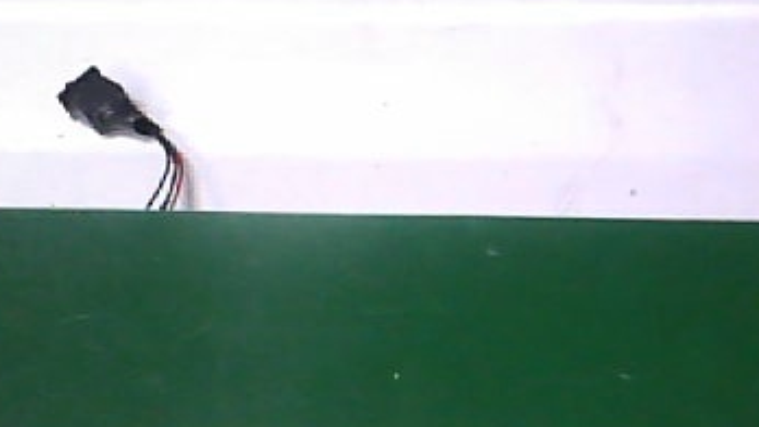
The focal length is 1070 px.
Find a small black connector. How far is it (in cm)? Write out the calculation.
Position in the image: (94, 101)
Edges: (71, 83), (145, 137)
Span in pixels = √((145 - 71)² + (137 - 83)²) = 92 px
Real span ≈ 3.8 cm
Distance from the camera = focal length × real span / span in pixels = 1070 × 3.8 / 92 = 44.2 cm
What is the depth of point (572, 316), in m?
0.292
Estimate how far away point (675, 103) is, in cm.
41.3
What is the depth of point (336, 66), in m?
0.439
